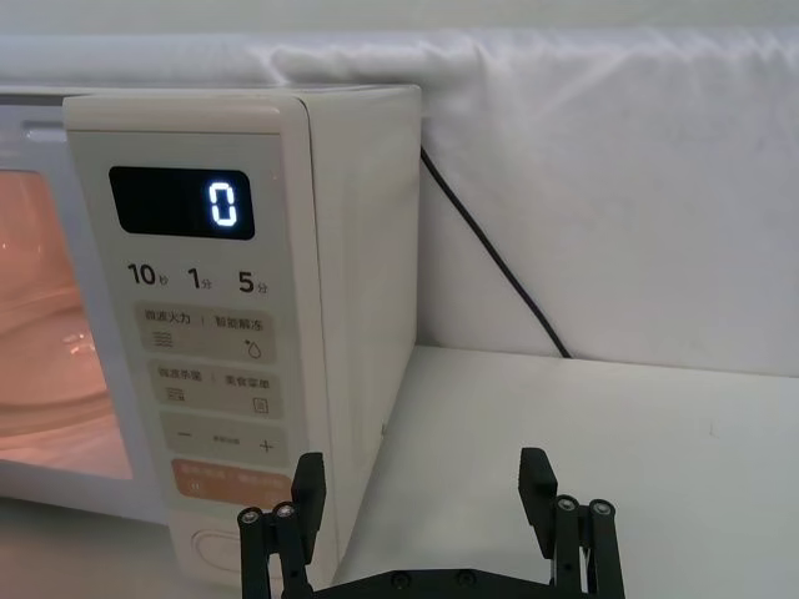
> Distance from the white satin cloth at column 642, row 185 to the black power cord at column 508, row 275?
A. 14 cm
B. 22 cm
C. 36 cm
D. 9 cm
A
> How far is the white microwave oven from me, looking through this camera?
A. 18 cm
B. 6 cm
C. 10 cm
A
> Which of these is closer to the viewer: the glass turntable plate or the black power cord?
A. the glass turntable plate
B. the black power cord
A
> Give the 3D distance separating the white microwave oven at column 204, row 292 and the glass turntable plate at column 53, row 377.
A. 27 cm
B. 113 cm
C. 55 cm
A
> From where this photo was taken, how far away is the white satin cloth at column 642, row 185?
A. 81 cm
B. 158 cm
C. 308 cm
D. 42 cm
D
